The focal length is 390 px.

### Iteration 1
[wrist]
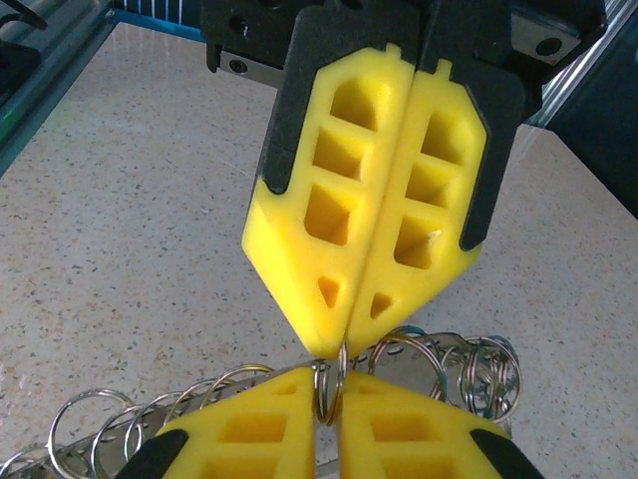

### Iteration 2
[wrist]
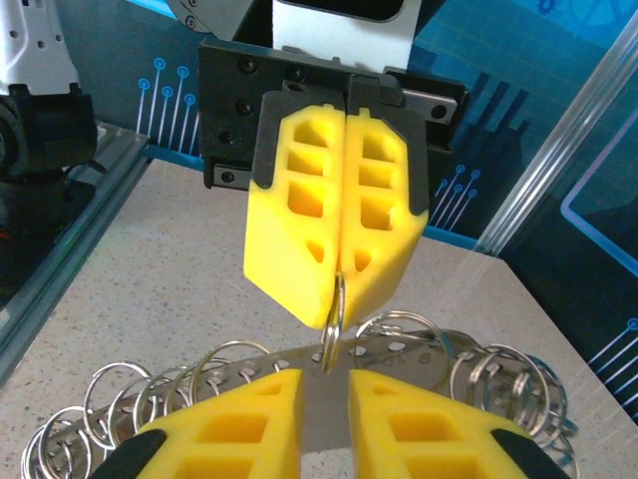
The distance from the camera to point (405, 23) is 5 inches.
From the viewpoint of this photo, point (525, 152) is 31 inches away.
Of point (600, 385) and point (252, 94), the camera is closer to point (252, 94).
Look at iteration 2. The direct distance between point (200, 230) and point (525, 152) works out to 25 inches.
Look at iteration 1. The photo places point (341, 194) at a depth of 3 inches.
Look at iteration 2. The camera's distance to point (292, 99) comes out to 5 inches.
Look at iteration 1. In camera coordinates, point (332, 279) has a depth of 3 inches.
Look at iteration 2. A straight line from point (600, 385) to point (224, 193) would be 25 inches long.
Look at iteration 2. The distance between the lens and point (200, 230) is 20 inches.
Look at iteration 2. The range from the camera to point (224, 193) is 24 inches.
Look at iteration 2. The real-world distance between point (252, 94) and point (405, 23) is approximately 2 inches.
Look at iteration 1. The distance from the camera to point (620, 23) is 24 inches.
